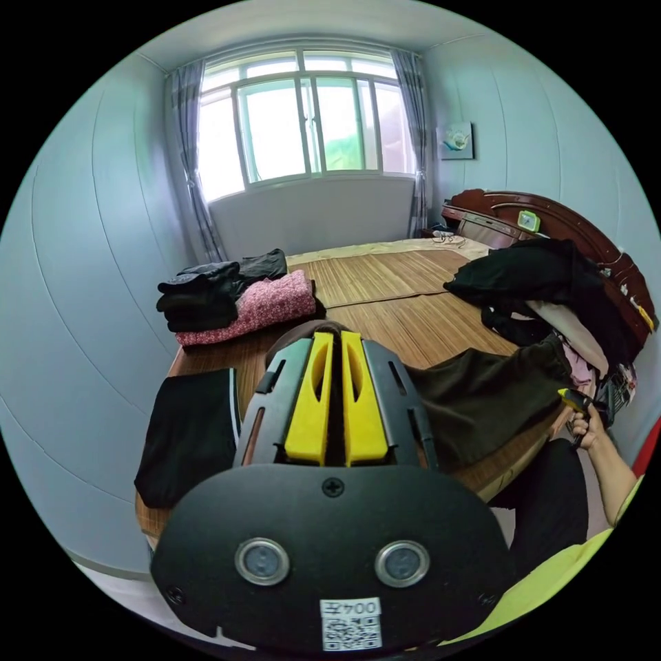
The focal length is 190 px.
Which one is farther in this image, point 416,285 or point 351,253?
point 351,253

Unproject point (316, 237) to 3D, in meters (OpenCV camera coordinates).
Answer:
(-0.173, -1.086, 1.968)

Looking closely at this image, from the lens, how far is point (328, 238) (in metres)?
2.003

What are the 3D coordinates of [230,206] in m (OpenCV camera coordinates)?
(-1.039, -1.319, 1.560)

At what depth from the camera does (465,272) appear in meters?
0.806

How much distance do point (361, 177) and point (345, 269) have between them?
1.441 meters

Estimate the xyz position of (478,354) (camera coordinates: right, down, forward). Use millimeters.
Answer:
(452, 55, 497)

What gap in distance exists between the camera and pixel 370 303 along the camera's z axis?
31.55 inches

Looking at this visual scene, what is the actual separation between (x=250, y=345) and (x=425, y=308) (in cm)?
70.6

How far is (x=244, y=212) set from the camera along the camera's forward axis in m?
1.635

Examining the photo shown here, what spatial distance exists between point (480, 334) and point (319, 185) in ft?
6.513

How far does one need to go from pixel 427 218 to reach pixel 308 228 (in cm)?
146.5

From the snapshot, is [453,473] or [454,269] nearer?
[453,473]

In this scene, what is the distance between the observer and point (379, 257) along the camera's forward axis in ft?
4.049

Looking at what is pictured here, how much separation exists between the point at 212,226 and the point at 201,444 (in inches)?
80.76

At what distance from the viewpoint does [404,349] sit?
0.591 meters

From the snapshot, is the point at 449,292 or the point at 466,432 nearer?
the point at 466,432

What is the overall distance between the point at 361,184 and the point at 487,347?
2046mm

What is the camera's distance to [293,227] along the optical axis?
72.86 inches

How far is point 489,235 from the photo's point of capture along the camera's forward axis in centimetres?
121.3

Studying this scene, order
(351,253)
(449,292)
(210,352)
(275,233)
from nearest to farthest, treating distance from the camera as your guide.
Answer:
1. (210,352)
2. (449,292)
3. (351,253)
4. (275,233)

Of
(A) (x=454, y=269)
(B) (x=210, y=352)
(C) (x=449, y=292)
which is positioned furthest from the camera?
(A) (x=454, y=269)

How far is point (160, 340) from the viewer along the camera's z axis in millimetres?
1101
